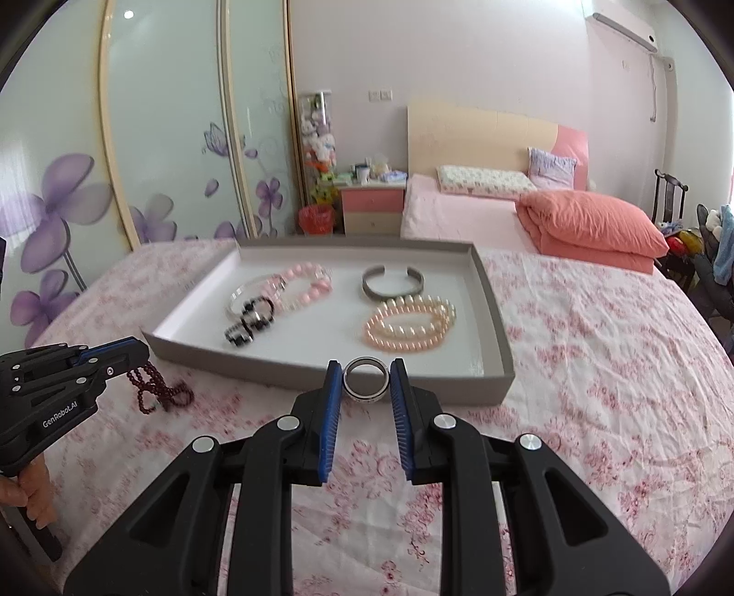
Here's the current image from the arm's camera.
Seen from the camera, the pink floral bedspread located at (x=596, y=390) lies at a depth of 17 cm.
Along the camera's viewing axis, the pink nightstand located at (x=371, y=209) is 191 cm out.
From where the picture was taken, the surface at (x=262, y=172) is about 161 cm away.
